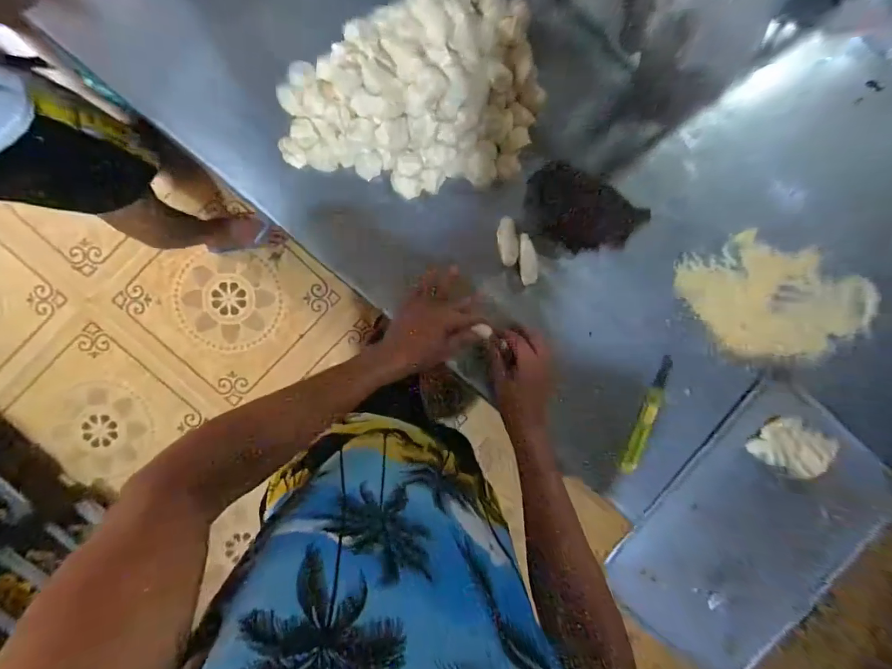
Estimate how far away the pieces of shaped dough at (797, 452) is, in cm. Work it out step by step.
Edge pixels: (760, 428), (830, 467)
Physical span ≈ 12.3 cm
Span in the image = √((830 − 760)² + (467 − 428)²) = 80 px
Focal length ≈ 420 px
Distance from the camera = focal length × physical span / span in the image = 420 × 12.3 / 80 = 64.6 cm
